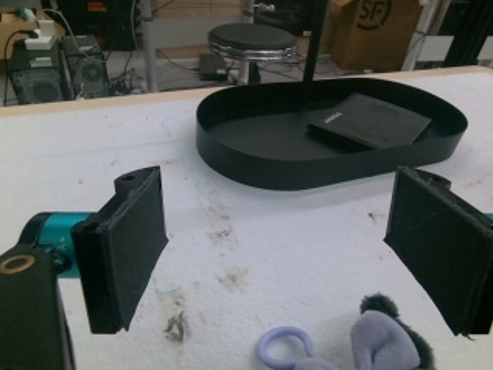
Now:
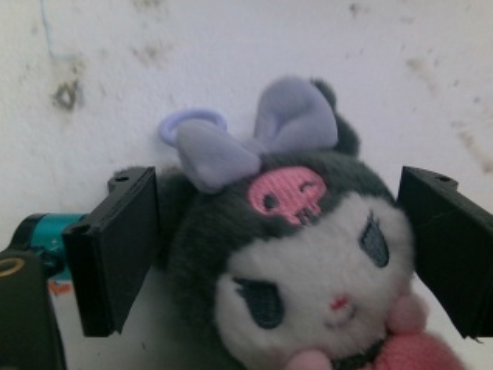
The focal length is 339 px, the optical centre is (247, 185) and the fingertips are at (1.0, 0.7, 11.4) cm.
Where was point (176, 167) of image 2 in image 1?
out of view
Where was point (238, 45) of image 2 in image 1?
[296, 261]
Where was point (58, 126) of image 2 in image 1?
[174, 359]
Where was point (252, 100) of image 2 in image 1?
[322, 311]
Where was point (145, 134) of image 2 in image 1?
[245, 357]
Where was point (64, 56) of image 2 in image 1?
[167, 292]
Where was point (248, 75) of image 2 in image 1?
[311, 287]
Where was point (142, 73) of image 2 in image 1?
[229, 299]
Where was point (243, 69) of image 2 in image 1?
[306, 282]
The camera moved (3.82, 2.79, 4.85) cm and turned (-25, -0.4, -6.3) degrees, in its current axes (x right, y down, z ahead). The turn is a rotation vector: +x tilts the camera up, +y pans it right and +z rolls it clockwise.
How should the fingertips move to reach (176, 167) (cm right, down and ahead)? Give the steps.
In image 1: out of view, so can't triangulate
Depth by eye ≈ 13.9 cm
Right of the camera = (x - centre x) · depth / focal length = (176 - 247) · 13.9 / 339 = -2.9 cm
Down from the camera = (y - centre y) · depth / focal length = (167 - 185) · 13.9 / 339 = -0.7 cm
From the fingertips = (right, down, depth) - fingertips = (-2.9, -0.7, 13.9) - (1.0, 0.7, 11.4) = (-3.9, -1.4, 2.5) cm
Between the fingers? no
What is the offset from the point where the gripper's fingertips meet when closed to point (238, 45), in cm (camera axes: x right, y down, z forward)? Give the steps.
In image 1: (296, 261)
Lens distortion: small
With the camera's turn undone = (296, 261) rotated by (25, 0.4, 6.3) degrees = (298, 116)
Parallax in y = 116 - 45 = 71 px
Pixels from centre = 116 - 185 = -69 px
Depth = (focal length · move down - pixels from centre · move ahead) / parallax = (339 · 2.79 - (-69) · 4.85) / 71 = (945.81 - (-334.65)) / 71 = 1280.46 / 71 = 18.0 cm
Right of the camera = (x - centre x) · depth / focal length = (238 - 247) · 18.0 / 339 = -0.5 cm
Down from the camera = (y - centre y) · depth / focal length = (45 - 185) · 18.0 / 339 = -7.4 cm
From the fingertips = (right, down, depth) - fingertips = (-0.5, -7.4, 18.0) - (1.0, 0.7, 11.4) = (-1.5, -8.1, 6.6) cm
Between the fingers? no
